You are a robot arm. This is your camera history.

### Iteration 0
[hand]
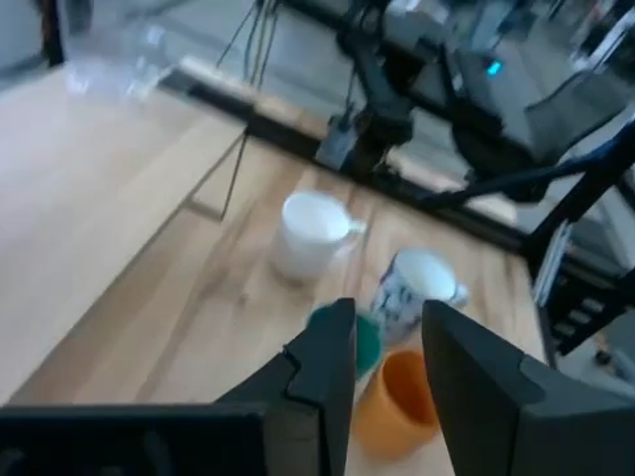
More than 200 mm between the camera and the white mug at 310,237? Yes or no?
Yes
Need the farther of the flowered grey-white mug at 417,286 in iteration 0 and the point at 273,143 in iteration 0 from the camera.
The point at 273,143 in iteration 0
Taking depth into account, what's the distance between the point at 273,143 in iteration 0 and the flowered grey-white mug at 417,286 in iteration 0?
Approximately 436 mm

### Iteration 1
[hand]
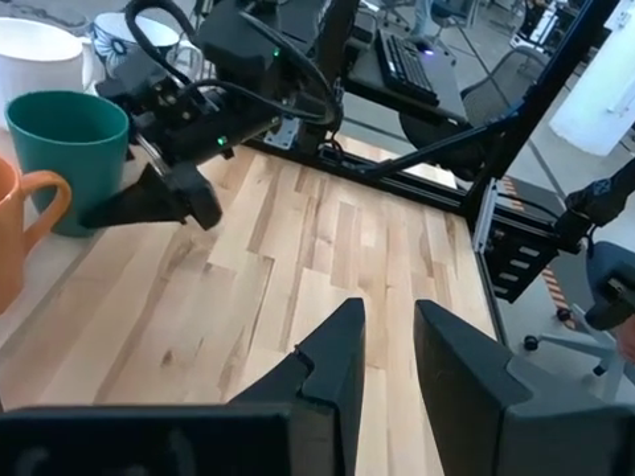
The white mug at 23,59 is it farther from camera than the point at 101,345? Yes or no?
No
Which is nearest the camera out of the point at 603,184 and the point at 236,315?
The point at 236,315
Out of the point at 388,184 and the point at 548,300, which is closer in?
The point at 388,184
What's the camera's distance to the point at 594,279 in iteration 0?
Approximately 770 mm
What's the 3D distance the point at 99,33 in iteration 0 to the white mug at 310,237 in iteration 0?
Approximately 319 mm
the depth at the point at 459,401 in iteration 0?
Approximately 78 mm
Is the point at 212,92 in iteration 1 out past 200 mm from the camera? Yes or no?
Yes
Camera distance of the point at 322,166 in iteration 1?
Approximately 855 mm
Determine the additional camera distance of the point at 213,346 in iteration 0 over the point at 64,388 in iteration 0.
Approximately 77 mm
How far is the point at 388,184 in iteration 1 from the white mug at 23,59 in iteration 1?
Approximately 620 mm
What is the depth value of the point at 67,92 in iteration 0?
Approximately 489 mm
